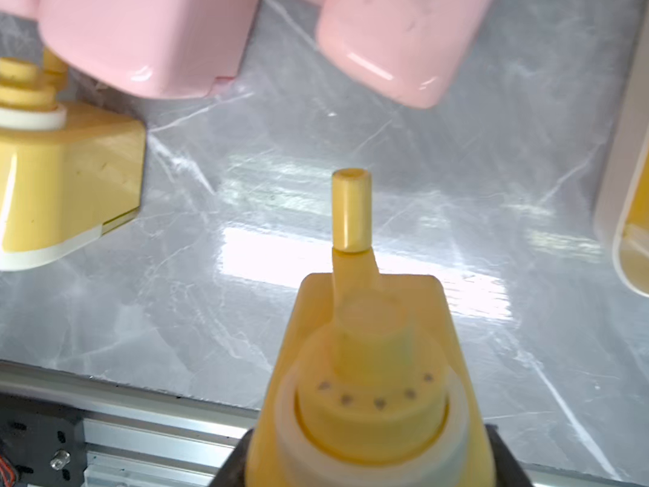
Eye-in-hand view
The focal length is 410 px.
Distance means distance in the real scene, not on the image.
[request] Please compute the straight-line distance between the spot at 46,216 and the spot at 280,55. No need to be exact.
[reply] The spot at 46,216 and the spot at 280,55 are 13 centimeters apart.
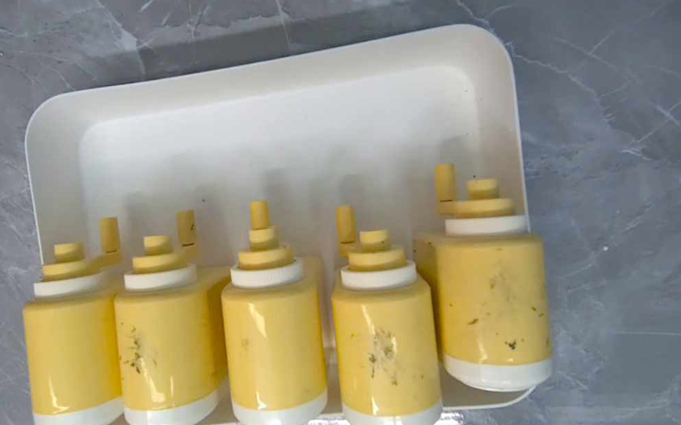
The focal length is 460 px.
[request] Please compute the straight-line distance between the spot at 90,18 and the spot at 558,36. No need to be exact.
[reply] The spot at 90,18 and the spot at 558,36 are 29 centimeters apart.
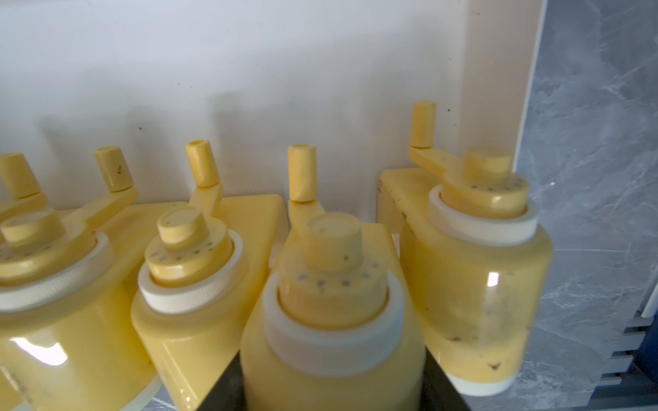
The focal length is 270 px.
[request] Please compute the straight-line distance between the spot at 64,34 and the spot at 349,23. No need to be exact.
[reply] The spot at 64,34 and the spot at 349,23 are 13 centimeters apart.
